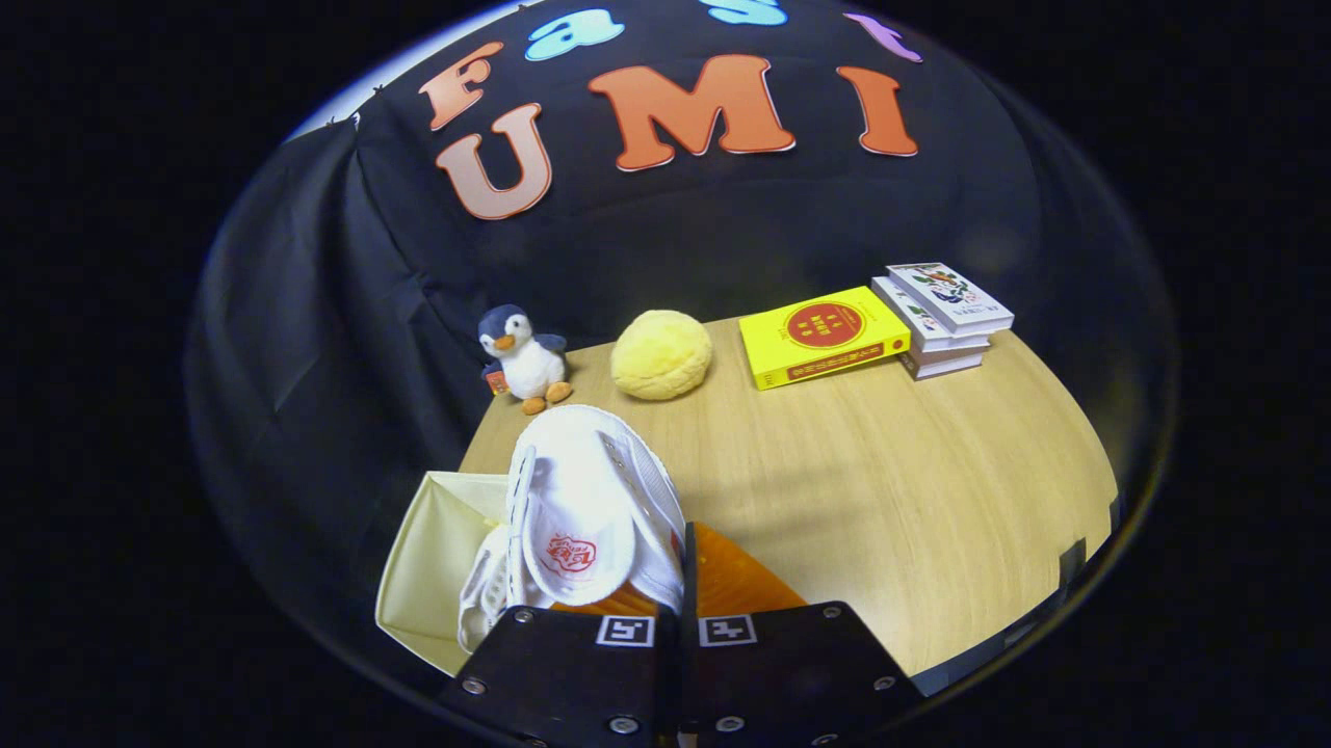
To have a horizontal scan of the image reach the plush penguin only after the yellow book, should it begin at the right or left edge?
Right
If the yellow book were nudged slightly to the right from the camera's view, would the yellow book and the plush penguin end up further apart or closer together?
Further apart
